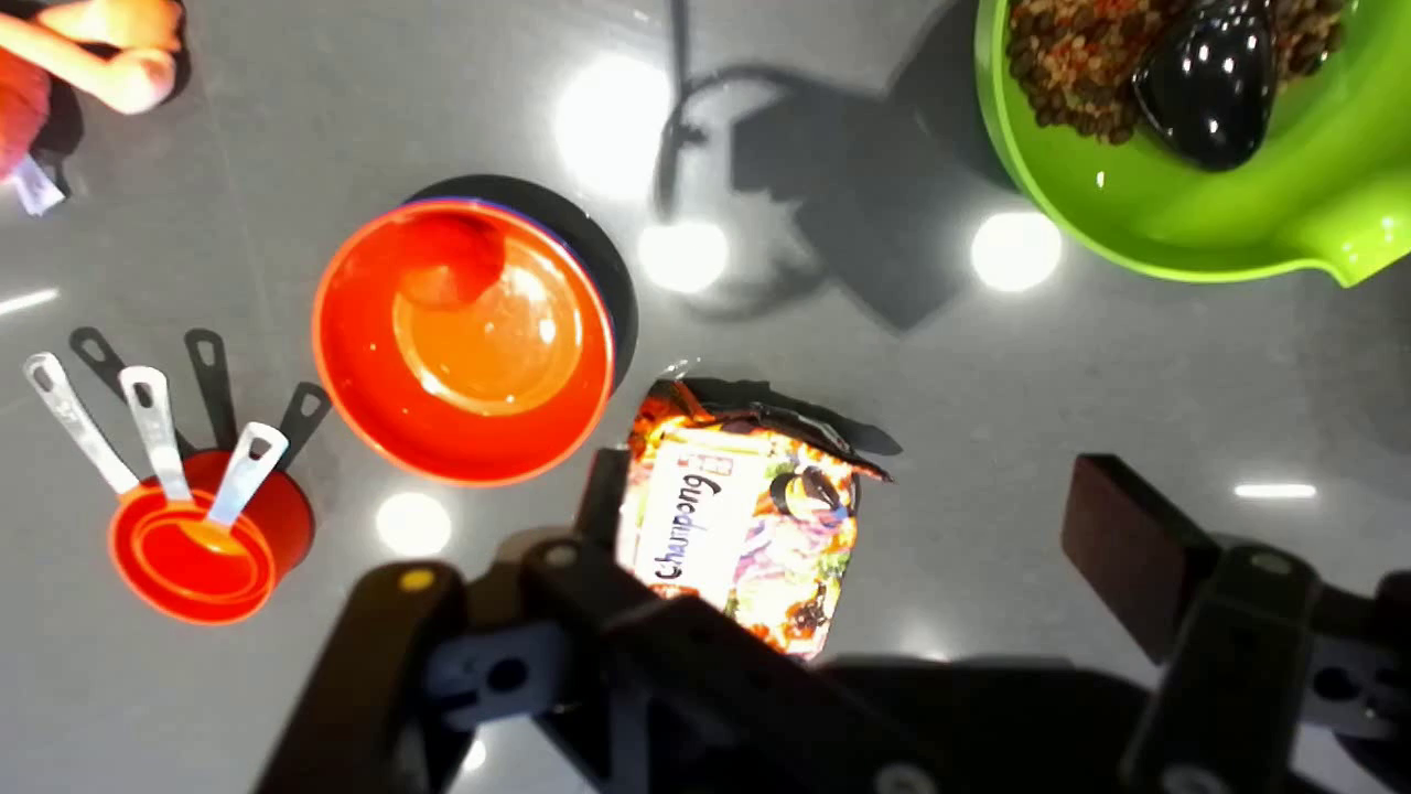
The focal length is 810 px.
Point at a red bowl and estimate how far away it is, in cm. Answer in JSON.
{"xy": [472, 442], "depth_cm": 42.4}
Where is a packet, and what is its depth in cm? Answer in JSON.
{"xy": [736, 525], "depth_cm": 41.4}
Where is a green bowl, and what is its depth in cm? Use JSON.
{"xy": [1310, 207], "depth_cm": 33.1}
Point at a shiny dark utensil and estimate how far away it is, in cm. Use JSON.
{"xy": [1207, 73], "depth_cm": 32.4}
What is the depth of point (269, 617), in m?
0.509
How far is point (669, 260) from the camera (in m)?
0.405
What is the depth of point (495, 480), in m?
0.403
